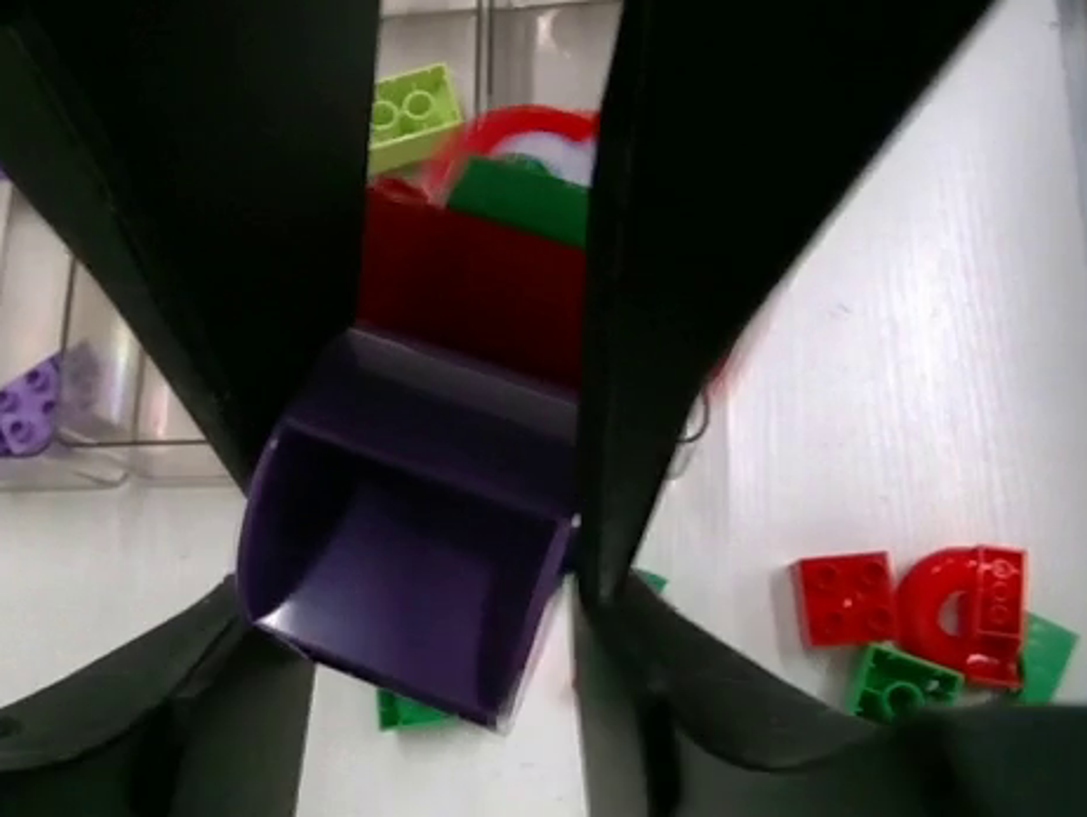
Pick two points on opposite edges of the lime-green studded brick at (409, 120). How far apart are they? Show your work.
True size ≈ 3.7 cm
Opposite edges: (398, 77), (420, 161)
Apparent size = √((420 − 398)² + (161 − 77)²) = 87 px
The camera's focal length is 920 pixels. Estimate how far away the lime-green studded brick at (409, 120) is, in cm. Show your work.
Depth = focal length × true size / apparent size = 920 × 3.7 / 87 = 39.1 cm
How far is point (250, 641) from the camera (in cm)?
11.1
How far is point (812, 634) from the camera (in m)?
0.328
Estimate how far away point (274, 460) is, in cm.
9.6
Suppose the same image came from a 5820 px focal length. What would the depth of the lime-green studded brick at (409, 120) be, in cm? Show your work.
Depth = focal length × true size / apparent size = 5820 × 3.7 / 87 = 247.5 cm
